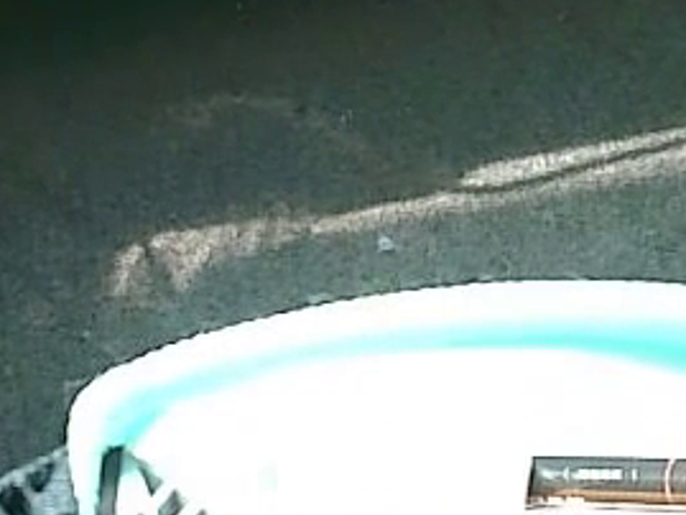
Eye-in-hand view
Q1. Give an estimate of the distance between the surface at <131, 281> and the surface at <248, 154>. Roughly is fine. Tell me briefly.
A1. Straight-line distance, the surface at <131, 281> to the surface at <248, 154>: 5 cm.

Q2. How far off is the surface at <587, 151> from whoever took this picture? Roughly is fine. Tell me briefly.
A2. The z-distance from the camera to the surface at <587, 151> is 31 cm.

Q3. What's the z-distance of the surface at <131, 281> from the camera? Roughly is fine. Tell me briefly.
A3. The surface at <131, 281> appears at a camera distance of 31 cm.

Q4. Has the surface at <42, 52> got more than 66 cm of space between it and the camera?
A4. No

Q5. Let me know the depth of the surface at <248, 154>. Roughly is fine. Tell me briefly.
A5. The surface at <248, 154> lies at roughly 31 cm from the camera.

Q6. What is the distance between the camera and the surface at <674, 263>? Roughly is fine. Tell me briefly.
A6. The distance between the lens and the surface at <674, 263> is 30 cm.

